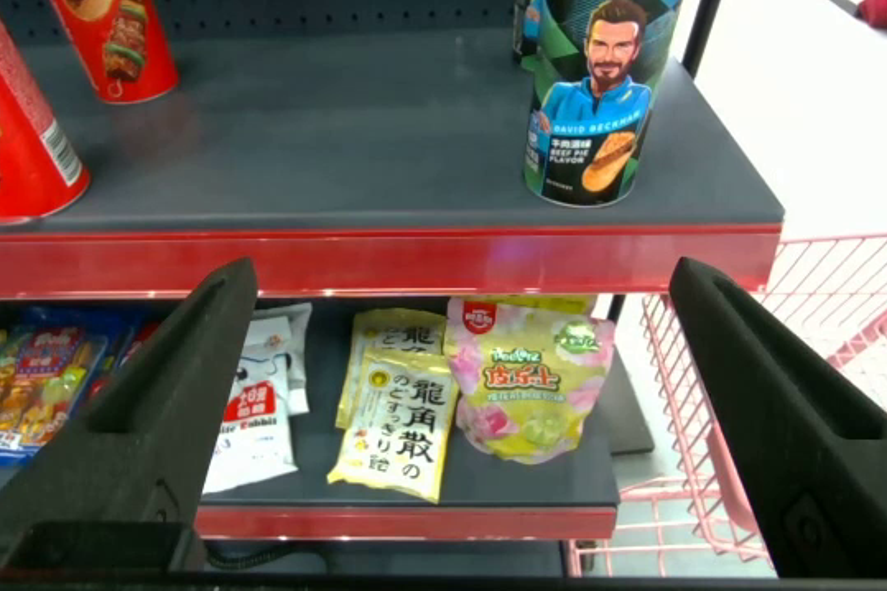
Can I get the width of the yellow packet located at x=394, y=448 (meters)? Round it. Close to 0.12 m.
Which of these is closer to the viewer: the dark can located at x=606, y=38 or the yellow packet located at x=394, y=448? It's the dark can.
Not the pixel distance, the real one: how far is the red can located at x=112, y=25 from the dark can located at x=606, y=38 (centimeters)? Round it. Roughly 35 cm.
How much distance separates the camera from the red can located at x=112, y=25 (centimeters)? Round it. 39 cm.
